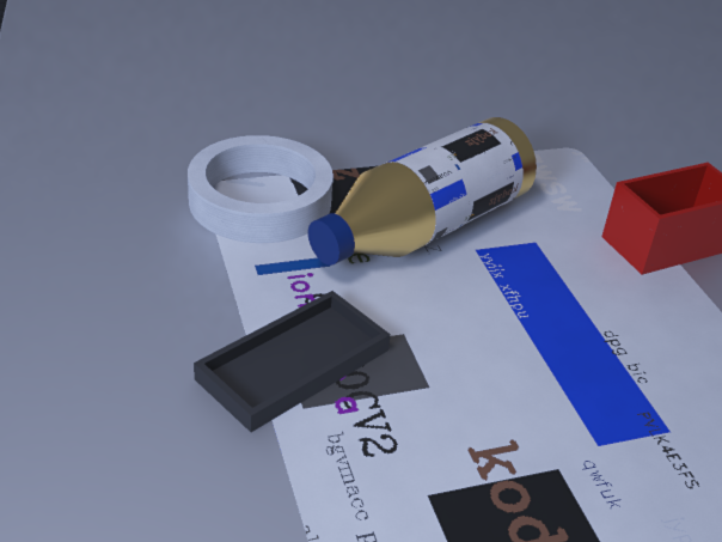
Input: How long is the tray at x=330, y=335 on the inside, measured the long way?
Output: 9.5 cm
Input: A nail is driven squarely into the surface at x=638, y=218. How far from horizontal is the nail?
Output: 0 deg
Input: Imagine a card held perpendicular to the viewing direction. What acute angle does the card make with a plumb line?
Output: 38 deg
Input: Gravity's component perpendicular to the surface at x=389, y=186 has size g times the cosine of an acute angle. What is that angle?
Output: 29 deg
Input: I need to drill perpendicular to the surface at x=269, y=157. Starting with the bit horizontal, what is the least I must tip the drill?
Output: 0 deg
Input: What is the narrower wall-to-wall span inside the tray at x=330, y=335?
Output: 4.3 cm
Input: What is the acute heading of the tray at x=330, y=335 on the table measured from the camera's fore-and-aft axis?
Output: 44 deg
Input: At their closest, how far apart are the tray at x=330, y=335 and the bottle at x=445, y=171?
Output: 1.8 cm
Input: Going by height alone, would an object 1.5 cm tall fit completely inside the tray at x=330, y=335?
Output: no
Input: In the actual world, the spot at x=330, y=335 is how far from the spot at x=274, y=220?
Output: 10.3 cm
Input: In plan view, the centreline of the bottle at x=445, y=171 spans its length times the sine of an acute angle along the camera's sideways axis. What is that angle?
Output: 44 deg
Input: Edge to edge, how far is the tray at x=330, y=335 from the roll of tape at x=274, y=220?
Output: 7.3 cm
